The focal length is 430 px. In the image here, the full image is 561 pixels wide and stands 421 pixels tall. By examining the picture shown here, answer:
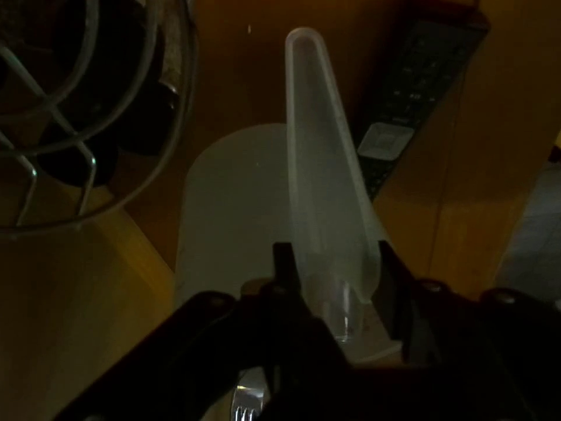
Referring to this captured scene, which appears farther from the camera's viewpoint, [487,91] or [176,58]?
[487,91]

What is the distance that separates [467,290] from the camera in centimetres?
56.1

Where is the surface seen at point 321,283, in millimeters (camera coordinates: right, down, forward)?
(16, 29, 168)

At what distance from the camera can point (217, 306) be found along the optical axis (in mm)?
115

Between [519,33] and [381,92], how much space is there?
93 millimetres

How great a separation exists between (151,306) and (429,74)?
0.35m

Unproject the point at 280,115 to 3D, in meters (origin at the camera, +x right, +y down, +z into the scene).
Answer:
(0.000, -0.073, 0.328)

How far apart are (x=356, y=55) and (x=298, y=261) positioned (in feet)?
0.58

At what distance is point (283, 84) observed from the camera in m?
0.31

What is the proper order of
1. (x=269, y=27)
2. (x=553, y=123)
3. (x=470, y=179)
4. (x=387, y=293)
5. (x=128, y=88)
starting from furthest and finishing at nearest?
(x=470, y=179) > (x=553, y=123) > (x=269, y=27) > (x=128, y=88) > (x=387, y=293)

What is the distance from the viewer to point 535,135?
0.35 metres

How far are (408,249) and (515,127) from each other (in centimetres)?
18.0

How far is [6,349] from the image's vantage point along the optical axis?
10.49 inches

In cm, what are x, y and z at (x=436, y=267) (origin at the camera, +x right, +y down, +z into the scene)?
(18.3, 6.7, 51.5)

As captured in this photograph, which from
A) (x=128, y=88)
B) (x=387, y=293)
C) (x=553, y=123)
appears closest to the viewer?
(x=387, y=293)

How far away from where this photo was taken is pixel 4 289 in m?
0.27

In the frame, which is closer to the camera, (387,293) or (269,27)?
(387,293)

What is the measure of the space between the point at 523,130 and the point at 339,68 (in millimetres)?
164

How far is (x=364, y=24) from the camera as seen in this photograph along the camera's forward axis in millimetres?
271

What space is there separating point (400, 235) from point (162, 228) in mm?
251

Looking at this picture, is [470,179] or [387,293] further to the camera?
[470,179]

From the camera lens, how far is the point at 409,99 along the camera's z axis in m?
0.29

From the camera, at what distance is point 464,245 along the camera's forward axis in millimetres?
482
